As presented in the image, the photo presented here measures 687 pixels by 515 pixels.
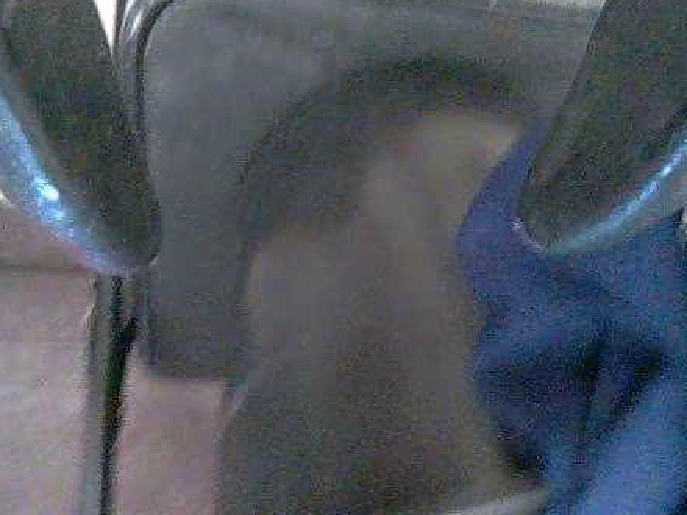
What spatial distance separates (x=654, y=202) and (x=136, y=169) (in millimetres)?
69

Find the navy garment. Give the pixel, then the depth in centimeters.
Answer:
[637,406], 13.8 centimeters

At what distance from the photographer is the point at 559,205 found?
95 millimetres

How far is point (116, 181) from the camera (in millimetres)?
79

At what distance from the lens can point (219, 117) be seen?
342 mm

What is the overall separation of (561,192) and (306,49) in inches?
10.21

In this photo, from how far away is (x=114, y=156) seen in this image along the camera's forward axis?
78mm

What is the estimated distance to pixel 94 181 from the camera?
0.240ft

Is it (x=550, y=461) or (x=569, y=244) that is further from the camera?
(x=550, y=461)

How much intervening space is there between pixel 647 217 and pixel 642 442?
0.237 feet

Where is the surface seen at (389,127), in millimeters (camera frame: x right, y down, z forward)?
(21, -60, 289)

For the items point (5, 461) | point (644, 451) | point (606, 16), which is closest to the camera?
point (606, 16)

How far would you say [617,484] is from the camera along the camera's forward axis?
0.13 m

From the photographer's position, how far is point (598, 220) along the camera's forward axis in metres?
0.09

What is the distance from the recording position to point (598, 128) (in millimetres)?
83

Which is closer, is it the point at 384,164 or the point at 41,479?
the point at 384,164

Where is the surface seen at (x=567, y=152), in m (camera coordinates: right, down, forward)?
(0.032, -0.015, 0.091)

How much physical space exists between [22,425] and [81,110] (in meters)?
0.53
